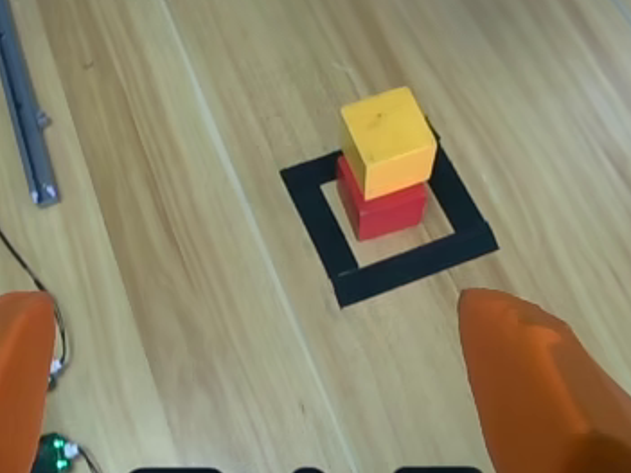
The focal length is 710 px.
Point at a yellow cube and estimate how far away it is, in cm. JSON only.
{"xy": [387, 135], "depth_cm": 36.9}
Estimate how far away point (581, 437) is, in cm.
10.2
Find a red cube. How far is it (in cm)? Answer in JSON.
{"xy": [380, 216], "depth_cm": 41.1}
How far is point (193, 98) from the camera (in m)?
0.489
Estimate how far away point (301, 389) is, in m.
0.406
